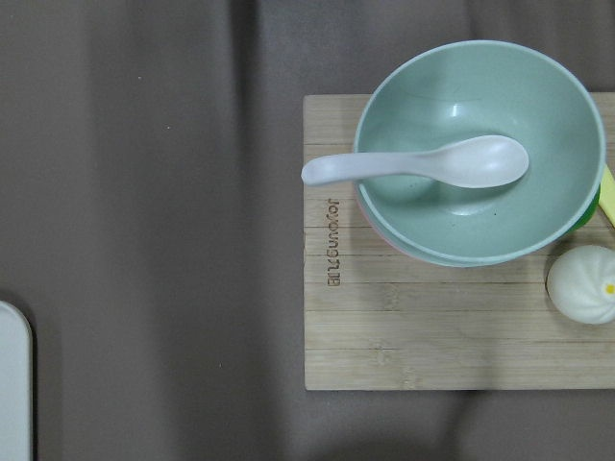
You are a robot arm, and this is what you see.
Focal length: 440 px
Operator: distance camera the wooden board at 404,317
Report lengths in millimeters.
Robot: Roughly 363 millimeters from the viewpoint.
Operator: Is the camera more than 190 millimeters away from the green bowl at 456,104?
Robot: yes
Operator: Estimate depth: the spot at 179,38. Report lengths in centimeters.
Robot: Approximately 37.9 centimeters.
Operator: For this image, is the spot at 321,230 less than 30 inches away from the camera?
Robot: yes
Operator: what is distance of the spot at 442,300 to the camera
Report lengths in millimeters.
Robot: That's 363 millimeters.
